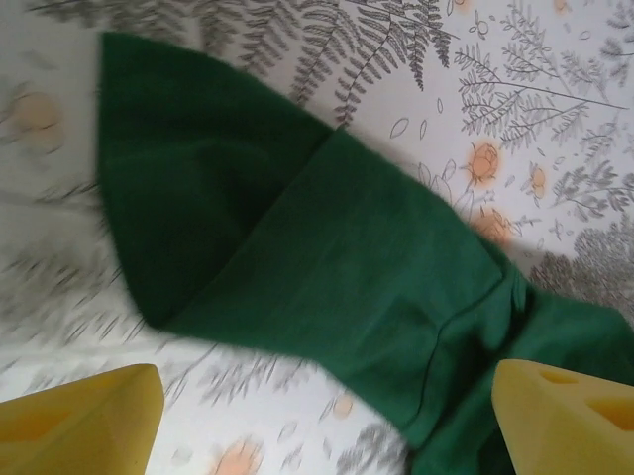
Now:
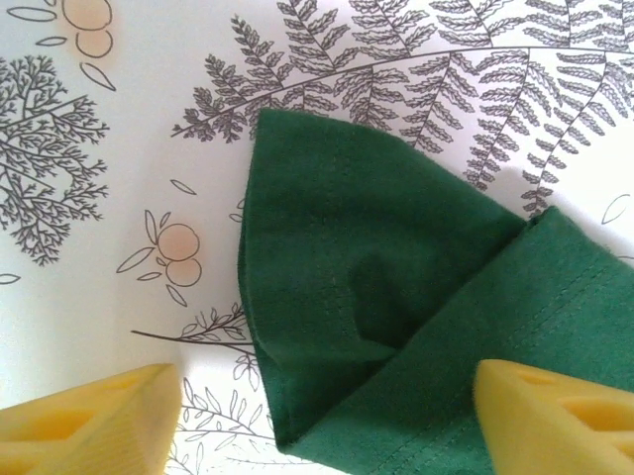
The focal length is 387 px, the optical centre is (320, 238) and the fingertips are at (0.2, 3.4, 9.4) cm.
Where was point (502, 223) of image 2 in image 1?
[317, 131]
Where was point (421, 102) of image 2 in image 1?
[257, 24]
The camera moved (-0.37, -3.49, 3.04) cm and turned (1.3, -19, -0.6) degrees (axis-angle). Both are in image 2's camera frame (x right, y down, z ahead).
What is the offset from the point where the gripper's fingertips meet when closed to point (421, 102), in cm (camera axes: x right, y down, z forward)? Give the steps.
Same point in image 1: (257, 24)
Lens distortion: small
Corrected for the turn = (257, 24) rotated by (-1.3, 19, 0.6) degrees = (389, 35)
Parallax in y = 35 - 102 = -67 px
Pixels from centre = 35 - 238 = -203 px
Depth = (focal length * move down - pixels from centre * move ahead) / parallax = (387 * (-3.49) - (-203) * 3.04) / (-67) = (-1350.63 - (-617.12)) / (-67) = -733.51 / (-67) = 10.9 cm
Right of the camera = (x - centre x) * depth / focal length = (421 - 320) * 10.9 / 387 = 2.8 cm
Down from the camera = (y - centre y) * depth / focal length = (102 - 238) * 10.9 / 387 = -3.8 cm
Offset = (right, down, depth) - fingertips = (2.8, -3.8, 10.9) - (0.2, 3.4, 9.4) = (2.6, -7.2, 1.5) cm
If I closed now, would that point be between the fingertips? no
